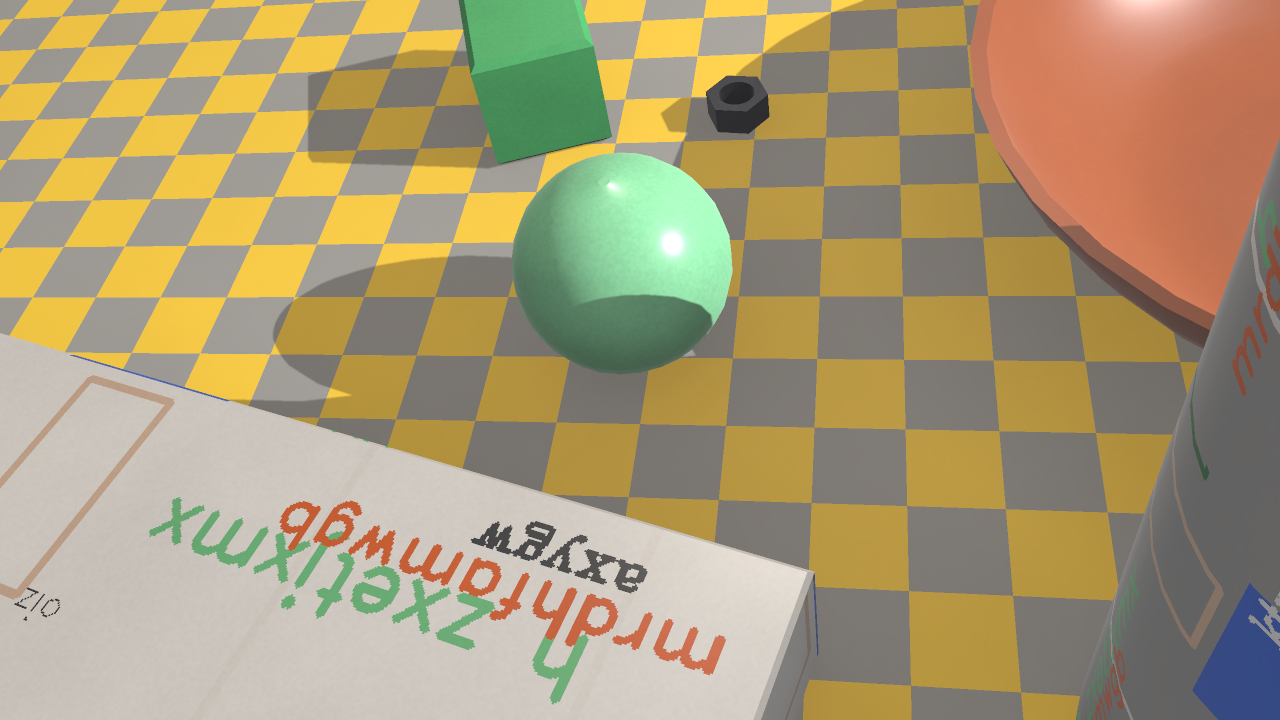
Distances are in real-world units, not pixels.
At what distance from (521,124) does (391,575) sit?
0.13m

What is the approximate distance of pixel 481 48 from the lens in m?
0.26

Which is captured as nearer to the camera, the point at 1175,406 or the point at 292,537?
the point at 292,537

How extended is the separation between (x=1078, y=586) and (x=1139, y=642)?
0.06 m

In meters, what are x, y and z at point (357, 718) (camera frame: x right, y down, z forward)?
(-0.039, 0.050, 0.159)

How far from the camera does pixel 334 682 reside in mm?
163

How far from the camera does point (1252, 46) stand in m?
0.25

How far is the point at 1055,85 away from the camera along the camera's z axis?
9.34 inches

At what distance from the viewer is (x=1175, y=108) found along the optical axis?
24.8cm

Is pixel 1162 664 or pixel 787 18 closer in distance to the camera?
pixel 1162 664

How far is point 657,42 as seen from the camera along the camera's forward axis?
0.30m

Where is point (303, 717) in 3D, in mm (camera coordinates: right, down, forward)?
(-47, 50, 161)

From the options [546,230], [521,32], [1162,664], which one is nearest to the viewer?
[1162,664]

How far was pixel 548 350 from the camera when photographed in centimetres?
23.5

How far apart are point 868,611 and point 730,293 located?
0.08 m

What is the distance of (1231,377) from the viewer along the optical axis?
0.10 metres

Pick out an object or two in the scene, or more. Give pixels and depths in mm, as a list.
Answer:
- block (534, 75): 257 mm

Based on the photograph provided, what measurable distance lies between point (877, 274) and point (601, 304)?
0.218 ft
